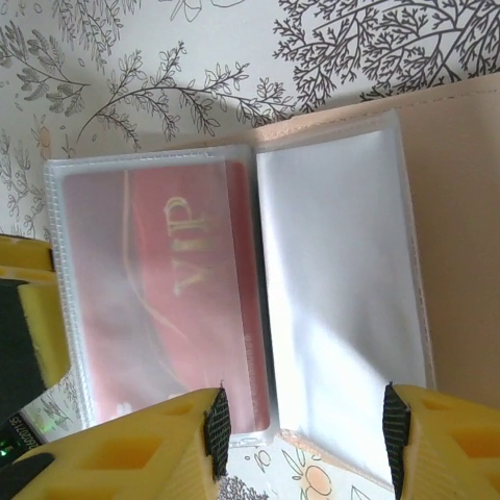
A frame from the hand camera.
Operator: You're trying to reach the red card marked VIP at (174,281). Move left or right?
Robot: left
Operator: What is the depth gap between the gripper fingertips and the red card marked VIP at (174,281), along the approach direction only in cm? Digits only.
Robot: 3.3
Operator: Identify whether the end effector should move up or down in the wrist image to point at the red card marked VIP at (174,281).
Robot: up
